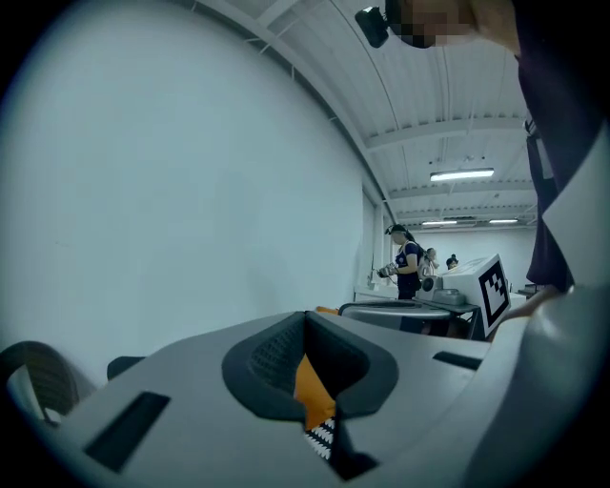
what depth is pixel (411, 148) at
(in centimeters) I'd estimate 178.1 centimeters.
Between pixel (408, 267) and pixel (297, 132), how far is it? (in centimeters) Looks like 180.4 centimeters.
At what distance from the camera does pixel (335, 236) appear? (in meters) I'd say 1.390 meters.
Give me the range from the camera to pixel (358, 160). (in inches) That's 84.2 inches.
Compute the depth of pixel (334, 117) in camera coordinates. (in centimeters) Its depth is about 140.5 centimeters.
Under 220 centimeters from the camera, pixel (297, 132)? yes
